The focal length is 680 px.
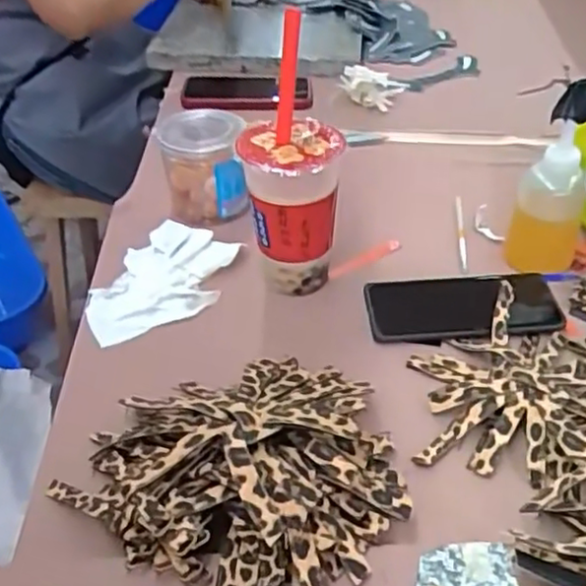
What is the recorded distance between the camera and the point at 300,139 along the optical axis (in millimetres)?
563

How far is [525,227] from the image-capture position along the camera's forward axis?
2.024 ft

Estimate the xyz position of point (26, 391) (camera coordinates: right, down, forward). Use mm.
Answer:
(-434, 163, 1136)

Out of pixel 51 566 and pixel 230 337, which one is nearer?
pixel 51 566

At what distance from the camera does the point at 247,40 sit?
46.58 inches

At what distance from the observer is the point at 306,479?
40.6 cm

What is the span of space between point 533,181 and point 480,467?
265 millimetres

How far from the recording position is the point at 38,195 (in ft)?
4.125

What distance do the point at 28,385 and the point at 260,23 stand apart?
706 mm

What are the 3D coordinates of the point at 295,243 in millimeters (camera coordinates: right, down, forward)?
(3, -40, 571)

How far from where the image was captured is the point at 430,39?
42.39 inches

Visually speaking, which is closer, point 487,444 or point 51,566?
point 51,566

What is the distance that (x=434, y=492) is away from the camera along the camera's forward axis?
45.2 centimetres

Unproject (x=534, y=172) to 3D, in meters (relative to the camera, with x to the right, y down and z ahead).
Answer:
(0.209, -0.103, 0.590)

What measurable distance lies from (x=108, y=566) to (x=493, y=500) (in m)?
0.247

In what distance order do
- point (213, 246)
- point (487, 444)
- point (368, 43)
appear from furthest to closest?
1. point (368, 43)
2. point (213, 246)
3. point (487, 444)

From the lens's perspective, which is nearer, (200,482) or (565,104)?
(200,482)

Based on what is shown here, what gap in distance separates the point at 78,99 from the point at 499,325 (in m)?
0.799

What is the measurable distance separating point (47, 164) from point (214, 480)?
87.4 centimetres

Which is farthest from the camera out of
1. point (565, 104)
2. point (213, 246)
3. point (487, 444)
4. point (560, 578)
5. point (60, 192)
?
point (60, 192)

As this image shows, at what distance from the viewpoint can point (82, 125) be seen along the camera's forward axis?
109.9cm

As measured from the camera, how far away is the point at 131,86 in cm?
111.0

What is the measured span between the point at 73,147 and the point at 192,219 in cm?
49.2
